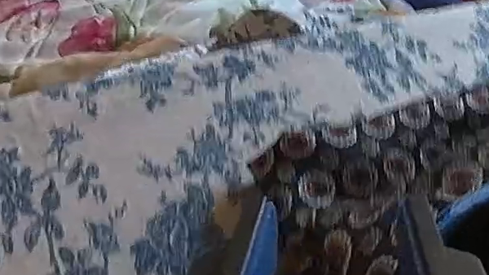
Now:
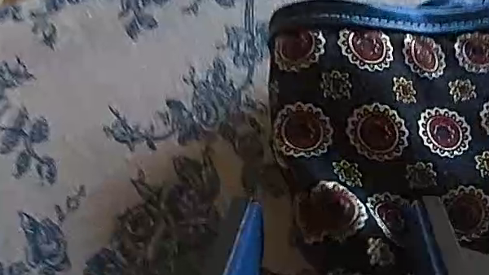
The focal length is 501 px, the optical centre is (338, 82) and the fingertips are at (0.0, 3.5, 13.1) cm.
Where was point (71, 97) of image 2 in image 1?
[112, 150]
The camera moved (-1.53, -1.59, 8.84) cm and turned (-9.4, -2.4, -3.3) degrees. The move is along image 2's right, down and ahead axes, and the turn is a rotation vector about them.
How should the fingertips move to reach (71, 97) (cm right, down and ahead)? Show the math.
In image 1: (112, 150)
Lens distortion: significant, but it mostly cancels in the depth
With the camera's turn undone = (112, 150) rotated by (9.4, 2.4, 3.3) degrees = (137, 55)
Shift in x = 137 - 71 = 66 px
Pixels from centre = 137 - 338 = -201 px
Depth = (focal length · move right - pixels from centre · move ahead) / shift = (501 · (-1.53) - (-201) · 8.84) / 66 = (-766.53 - (-1776.84)) / 66 = 1010.31 / 66 = 15.3 cm
Right of the camera ≈ -9.1 cm
Down from the camera ≈ 0.5 cm
Offset = (right, down, depth) - fingertips = (-9.1, 0.5, 15.3) - (0.0, 3.5, 13.1) = (-9.1, -3.0, 2.2) cm
Between the fingers? no
